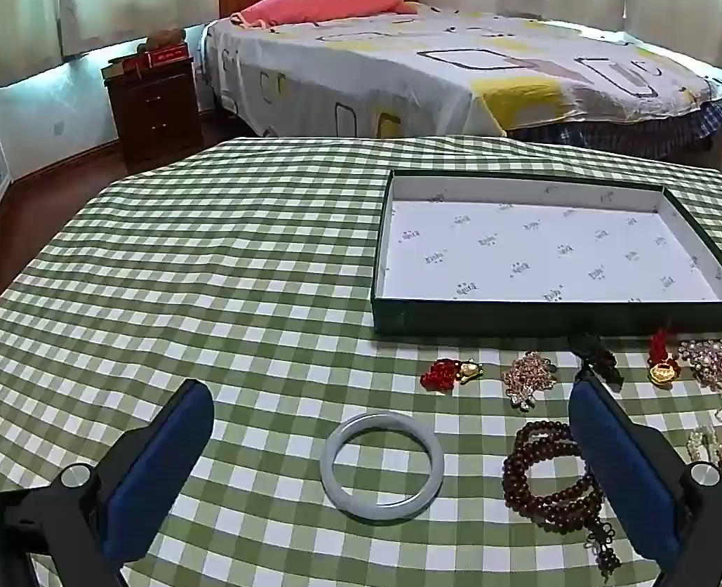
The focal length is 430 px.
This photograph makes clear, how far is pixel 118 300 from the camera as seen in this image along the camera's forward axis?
363 mm

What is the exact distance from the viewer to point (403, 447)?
0.245 metres

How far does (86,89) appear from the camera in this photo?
73.15 inches

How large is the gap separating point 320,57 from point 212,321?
0.913 meters

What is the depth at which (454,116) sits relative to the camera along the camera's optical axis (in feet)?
2.189

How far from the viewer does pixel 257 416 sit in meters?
0.266

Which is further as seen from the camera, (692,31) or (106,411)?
(692,31)

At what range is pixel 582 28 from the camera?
62.17 inches

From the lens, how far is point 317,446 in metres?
0.249

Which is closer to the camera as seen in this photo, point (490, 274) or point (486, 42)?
point (490, 274)

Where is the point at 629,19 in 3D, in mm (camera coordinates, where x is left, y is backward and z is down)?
(-1177, -1351, -1203)

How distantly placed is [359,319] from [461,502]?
161mm

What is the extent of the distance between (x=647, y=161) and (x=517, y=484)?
0.655 meters

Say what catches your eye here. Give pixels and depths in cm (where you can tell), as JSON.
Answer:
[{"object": "checked tablecloth", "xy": [252, 260], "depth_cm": 39.8}, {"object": "box", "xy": [561, 323], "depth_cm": 28.7}, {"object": "pale bangle", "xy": [382, 468]}, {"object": "dark bead bracelet", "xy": [547, 477]}]

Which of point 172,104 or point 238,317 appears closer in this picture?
point 238,317

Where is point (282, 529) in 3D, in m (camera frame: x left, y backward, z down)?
(0.044, -0.208, 0.128)

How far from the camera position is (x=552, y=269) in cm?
36.0

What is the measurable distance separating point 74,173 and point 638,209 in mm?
2548
